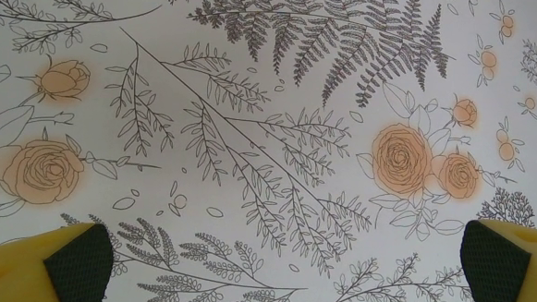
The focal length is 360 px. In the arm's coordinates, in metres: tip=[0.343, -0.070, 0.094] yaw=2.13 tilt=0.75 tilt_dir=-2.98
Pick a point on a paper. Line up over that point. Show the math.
Paper: pixel (282, 82)
Where the gripper would land: (226, 216)
Gap right in the picture ≈ 0.027 m
Gap up in the picture ≈ 0.067 m
Picture right, in the arm's axes = (cos(yaw), sin(yaw)) = (cos(2.13), sin(2.13)) = (-0.531, 0.848)
Picture up, in the arm's axes = (-sin(yaw), cos(yaw)) = (-0.848, -0.531)
Move = gap right * picture right + gap up * picture up = 0.027 * (-0.531, 0.848) + 0.067 * (-0.848, -0.531) = (-0.071, -0.013) m
Target = tip + move = (0.343, -0.070) + (-0.071, -0.013) = (0.272, -0.083) m
Distance to move = sqrt((-0.071)^2 + (-0.013)^2) = 0.072 m
Lined up already (within 0.02 m)? 0.072 >= 0.02, so no
